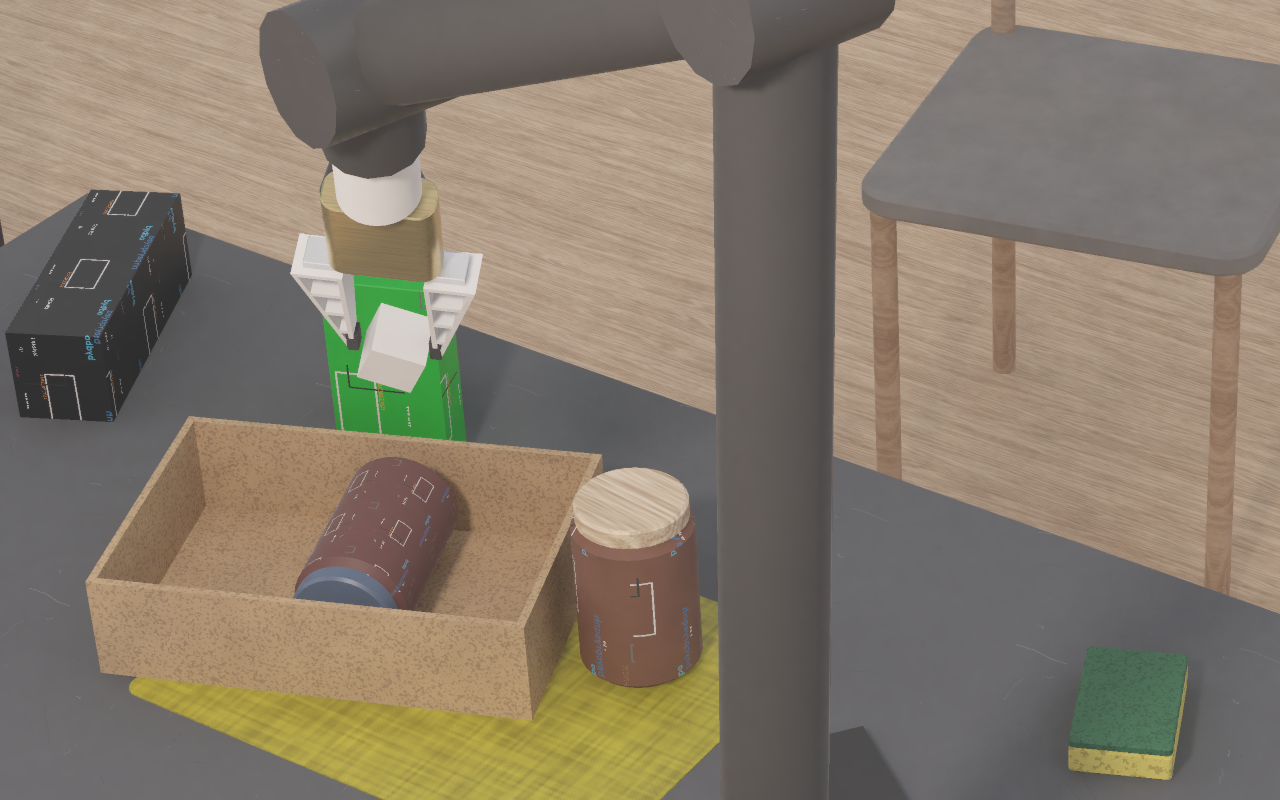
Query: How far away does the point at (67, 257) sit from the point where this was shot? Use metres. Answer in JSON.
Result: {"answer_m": 2.76}
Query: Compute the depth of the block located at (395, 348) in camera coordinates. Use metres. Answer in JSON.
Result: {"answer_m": 2.12}
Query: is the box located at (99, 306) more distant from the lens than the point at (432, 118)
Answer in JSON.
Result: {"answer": false}
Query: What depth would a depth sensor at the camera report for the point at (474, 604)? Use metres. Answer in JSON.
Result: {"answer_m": 2.48}
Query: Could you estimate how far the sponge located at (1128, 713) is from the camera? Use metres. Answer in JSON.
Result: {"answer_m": 2.30}
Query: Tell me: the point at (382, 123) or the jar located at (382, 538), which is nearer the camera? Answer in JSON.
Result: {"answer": "point at (382, 123)"}
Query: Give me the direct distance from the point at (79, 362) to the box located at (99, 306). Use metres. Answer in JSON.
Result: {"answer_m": 0.05}
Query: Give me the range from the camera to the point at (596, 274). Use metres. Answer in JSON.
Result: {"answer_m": 4.65}
